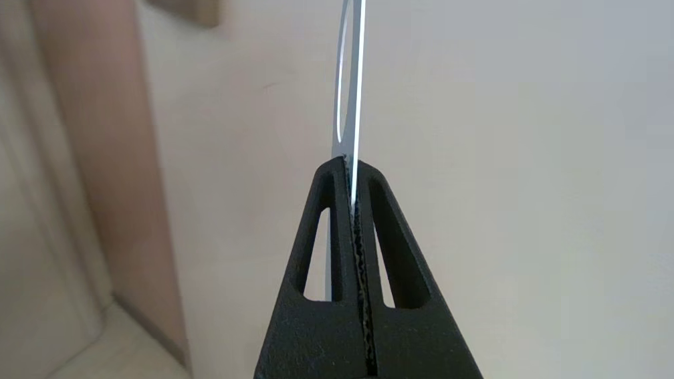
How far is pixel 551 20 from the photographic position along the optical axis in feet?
0.707

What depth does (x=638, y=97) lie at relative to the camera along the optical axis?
8.25 inches

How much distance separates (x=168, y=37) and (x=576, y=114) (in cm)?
33.1

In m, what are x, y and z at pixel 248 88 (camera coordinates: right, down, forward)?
(-0.075, -0.085, 0.358)

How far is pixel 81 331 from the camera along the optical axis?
2.906 ft

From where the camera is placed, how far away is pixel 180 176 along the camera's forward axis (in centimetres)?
49.0

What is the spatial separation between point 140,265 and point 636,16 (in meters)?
0.784

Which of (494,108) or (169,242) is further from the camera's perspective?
(169,242)

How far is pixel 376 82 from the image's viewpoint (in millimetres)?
286

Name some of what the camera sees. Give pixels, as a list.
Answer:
- sign [352,55]

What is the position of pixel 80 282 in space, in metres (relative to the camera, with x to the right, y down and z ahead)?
(-0.530, 0.192, 0.847)

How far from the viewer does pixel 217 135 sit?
41.2 centimetres

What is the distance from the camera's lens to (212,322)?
653 millimetres

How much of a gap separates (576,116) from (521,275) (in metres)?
0.115

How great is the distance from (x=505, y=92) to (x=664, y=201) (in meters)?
0.094

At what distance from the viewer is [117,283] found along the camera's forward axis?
2.970ft

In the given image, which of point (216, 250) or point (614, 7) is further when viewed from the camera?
point (216, 250)

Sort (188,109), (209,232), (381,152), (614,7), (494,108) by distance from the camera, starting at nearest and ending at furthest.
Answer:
(614,7)
(494,108)
(381,152)
(188,109)
(209,232)
